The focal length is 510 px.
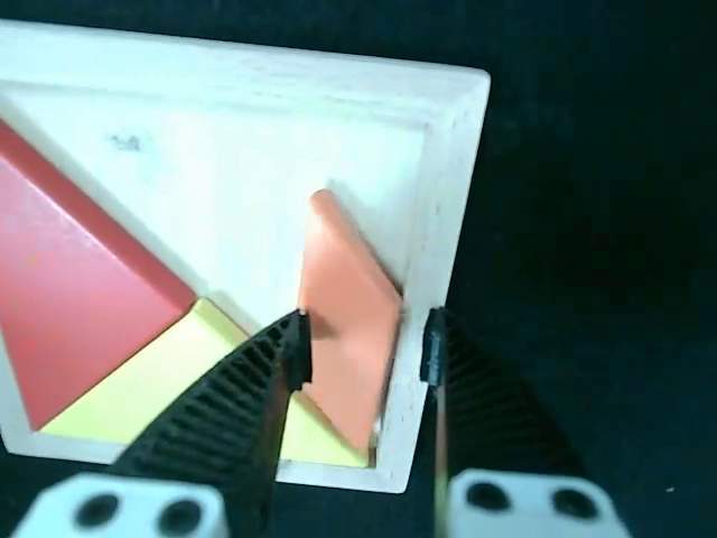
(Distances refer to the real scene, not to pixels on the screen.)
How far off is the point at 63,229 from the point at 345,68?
0.073 metres

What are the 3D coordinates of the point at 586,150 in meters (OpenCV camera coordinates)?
(0.051, -0.024, 0.112)

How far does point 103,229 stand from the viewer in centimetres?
11.9

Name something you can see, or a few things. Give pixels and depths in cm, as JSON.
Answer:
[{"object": "orange parallelogram", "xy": [347, 335], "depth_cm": 13.0}]

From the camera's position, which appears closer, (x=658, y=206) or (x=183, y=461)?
(x=183, y=461)

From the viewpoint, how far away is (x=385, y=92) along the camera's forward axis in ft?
0.334

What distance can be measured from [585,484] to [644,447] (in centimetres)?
9.6

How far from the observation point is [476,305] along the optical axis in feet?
0.432

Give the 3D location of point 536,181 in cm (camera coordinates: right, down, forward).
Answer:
(4.2, -1.8, 11.6)

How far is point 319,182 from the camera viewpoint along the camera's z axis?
0.379ft

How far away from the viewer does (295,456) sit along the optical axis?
0.153 m

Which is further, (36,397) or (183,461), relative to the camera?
(36,397)

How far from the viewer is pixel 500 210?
0.119 m

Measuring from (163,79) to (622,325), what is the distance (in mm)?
124

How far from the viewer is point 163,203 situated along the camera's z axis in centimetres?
11.9

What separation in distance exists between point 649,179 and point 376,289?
66mm

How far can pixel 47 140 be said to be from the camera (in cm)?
11.3

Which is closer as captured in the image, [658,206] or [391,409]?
[658,206]
